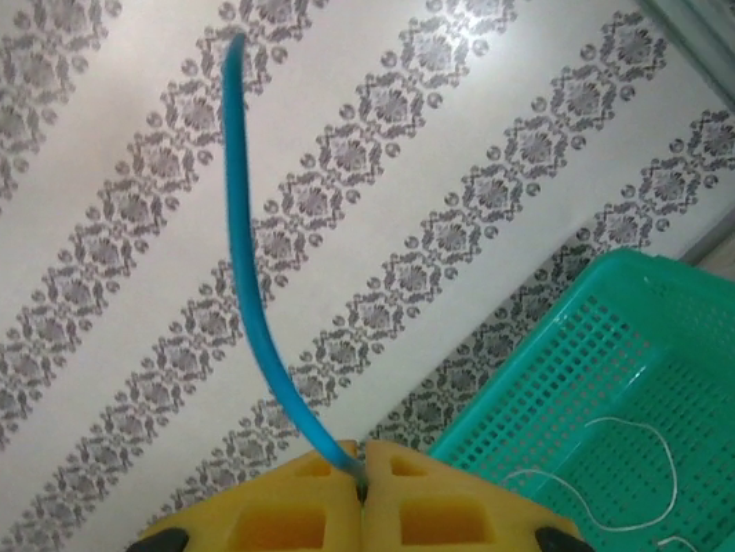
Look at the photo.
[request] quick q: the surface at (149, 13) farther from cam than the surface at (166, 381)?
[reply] No.
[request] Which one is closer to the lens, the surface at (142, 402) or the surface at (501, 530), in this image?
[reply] The surface at (501, 530) is the nearer one.
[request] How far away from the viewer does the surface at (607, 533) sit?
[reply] 0.451 metres from the camera.
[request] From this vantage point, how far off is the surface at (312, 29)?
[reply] Depth: 0.469 metres.
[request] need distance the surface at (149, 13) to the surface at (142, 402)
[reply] Best guess: 0.420 metres.
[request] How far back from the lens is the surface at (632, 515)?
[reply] Around 0.443 metres.
